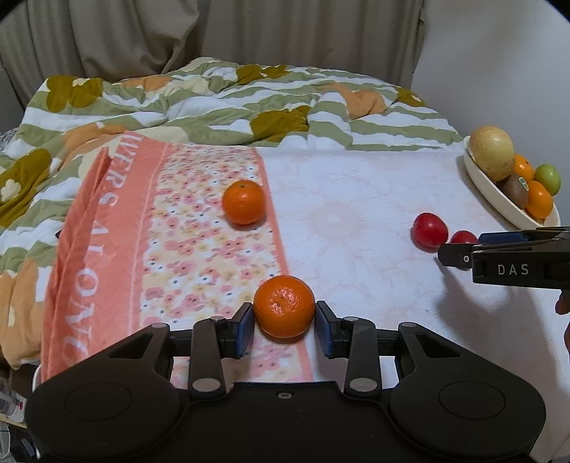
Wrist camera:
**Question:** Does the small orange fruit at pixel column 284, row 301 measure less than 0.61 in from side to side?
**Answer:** no

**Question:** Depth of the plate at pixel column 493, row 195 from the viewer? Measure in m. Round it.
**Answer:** around 0.24 m

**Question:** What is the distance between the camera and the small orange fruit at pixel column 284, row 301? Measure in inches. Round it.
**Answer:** around 6 in

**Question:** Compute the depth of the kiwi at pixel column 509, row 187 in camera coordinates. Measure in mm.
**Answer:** around 243 mm

